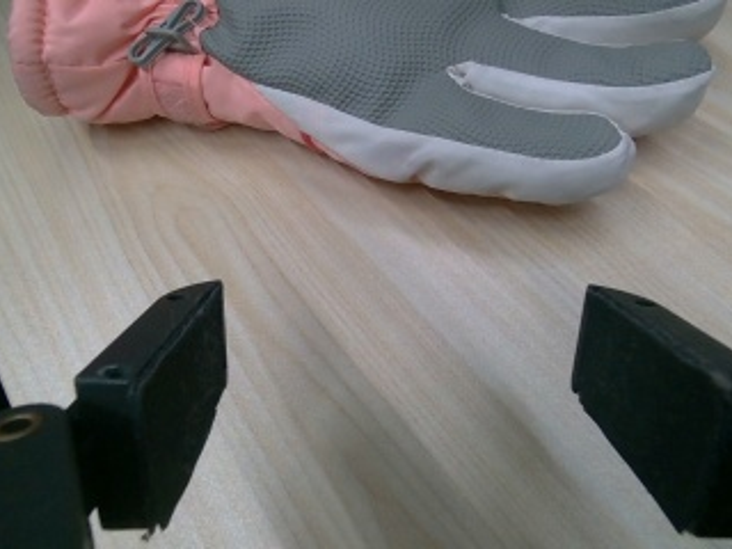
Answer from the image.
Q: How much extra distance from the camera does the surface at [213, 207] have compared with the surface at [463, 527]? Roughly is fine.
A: 2 inches.
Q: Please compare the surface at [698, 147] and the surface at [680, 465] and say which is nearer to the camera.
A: The surface at [680, 465].
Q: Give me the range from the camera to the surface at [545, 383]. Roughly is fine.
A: 5 inches.
